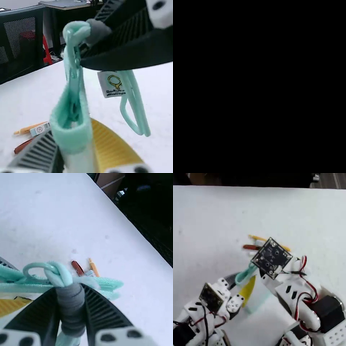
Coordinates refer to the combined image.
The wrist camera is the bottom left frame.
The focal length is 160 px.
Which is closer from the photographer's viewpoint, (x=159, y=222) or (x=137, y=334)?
(x=137, y=334)

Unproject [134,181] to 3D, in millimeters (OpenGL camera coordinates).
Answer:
(178, 286, -605)

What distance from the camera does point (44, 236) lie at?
0.376 m

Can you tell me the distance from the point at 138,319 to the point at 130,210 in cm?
45.2

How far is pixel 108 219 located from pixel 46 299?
1.334 ft

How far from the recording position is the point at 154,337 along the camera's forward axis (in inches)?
14.51

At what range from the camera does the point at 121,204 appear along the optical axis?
2.271 ft

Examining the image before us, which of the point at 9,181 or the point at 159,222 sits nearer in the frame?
the point at 9,181

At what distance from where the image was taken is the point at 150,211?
0.601 metres

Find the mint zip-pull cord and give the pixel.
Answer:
(53, 273)

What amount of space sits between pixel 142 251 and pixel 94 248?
5.92 inches

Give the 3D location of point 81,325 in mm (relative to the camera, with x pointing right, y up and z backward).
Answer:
(-3, -45, -111)

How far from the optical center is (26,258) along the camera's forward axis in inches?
13.33

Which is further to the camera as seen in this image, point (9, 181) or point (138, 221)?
point (138, 221)

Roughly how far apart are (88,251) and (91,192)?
20.6 cm

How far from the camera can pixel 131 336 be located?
0.077 metres

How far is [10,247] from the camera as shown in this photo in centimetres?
33.6

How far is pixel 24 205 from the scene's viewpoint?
39.2 cm
